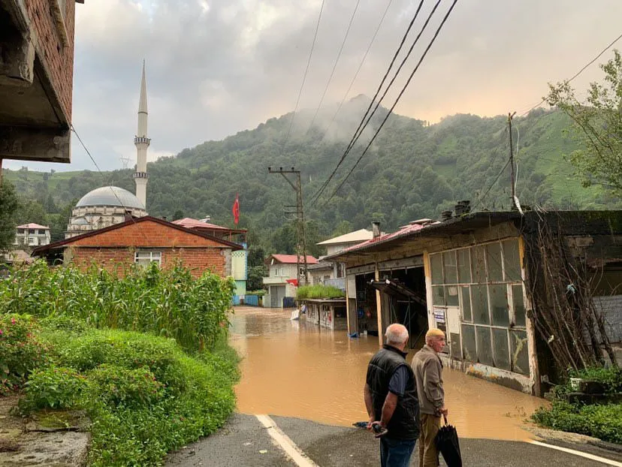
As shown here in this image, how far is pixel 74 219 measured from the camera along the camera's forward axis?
60.2 m

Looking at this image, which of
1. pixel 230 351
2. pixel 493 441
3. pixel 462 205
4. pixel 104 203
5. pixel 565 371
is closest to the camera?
pixel 493 441

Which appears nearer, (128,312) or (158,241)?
(128,312)

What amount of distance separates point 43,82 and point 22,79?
3.28 feet

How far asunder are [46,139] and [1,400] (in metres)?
3.08

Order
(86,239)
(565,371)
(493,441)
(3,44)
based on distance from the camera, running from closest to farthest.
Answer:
(3,44), (493,441), (565,371), (86,239)

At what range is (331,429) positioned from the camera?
6.70m

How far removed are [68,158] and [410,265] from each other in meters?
12.3

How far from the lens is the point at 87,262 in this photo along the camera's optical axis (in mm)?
19812

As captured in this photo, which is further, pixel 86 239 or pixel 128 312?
pixel 86 239

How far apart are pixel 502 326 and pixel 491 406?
2179 mm

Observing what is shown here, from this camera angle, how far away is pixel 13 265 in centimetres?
1024

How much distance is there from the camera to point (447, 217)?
40.7ft

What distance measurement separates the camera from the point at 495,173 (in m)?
38.9

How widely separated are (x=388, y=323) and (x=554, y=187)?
100ft

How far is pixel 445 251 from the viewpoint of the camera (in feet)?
43.1

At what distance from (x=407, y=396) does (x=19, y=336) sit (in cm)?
431

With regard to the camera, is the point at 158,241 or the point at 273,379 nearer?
the point at 273,379

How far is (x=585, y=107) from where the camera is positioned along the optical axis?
2031 centimetres

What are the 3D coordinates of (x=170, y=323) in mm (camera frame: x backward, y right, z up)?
(-10328, -3280, -2101)

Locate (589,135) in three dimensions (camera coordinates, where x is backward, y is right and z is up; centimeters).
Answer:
(-2050, 1293, 456)

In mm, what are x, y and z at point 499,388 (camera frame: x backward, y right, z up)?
(-10422, 4463, -3664)

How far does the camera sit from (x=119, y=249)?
2114cm
